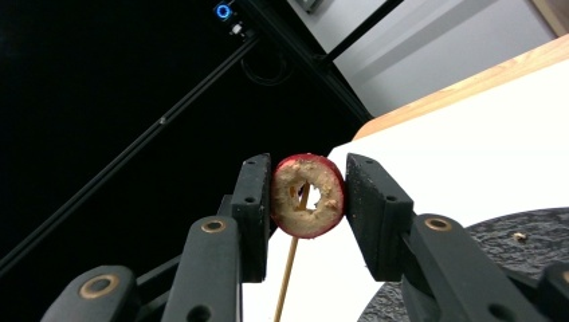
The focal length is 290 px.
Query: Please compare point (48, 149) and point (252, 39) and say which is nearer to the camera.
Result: point (48, 149)
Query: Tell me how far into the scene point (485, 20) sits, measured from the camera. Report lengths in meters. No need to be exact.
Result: 1.2
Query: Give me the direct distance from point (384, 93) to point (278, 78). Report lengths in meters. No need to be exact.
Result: 0.6
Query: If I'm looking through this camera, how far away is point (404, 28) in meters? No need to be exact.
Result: 1.4
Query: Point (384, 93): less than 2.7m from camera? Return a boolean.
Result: True
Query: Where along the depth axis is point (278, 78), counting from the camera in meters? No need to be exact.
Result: 1.5
